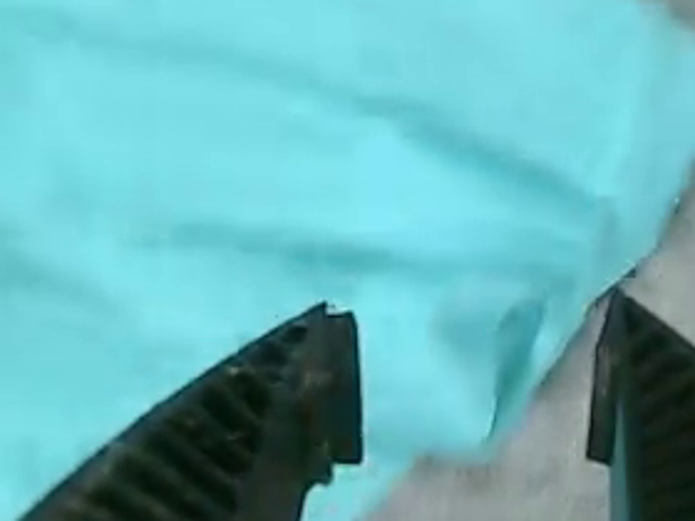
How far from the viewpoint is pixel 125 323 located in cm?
25.5

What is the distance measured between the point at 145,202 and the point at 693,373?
0.156 meters

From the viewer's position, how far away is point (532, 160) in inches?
9.68

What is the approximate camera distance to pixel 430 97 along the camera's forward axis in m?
0.242

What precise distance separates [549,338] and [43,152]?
11.9cm

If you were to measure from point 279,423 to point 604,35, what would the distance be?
0.501 ft

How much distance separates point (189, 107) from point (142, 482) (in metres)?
0.149

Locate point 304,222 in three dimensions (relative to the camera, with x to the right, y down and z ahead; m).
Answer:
(-0.010, -0.009, 0.249)

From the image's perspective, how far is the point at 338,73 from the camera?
0.787 feet

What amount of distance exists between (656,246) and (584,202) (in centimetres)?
2.0

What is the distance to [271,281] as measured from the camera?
253 millimetres

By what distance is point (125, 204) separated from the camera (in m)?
0.248

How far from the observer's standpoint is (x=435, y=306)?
0.255 metres

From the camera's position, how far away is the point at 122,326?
25.5 cm

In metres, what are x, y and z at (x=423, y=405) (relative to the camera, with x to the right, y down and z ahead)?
(0.018, 0.033, 0.262)

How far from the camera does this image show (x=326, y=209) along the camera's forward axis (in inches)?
9.78

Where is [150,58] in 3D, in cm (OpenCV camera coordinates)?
(-4.2, -4.3, 24.0)

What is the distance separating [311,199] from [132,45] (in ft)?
0.164
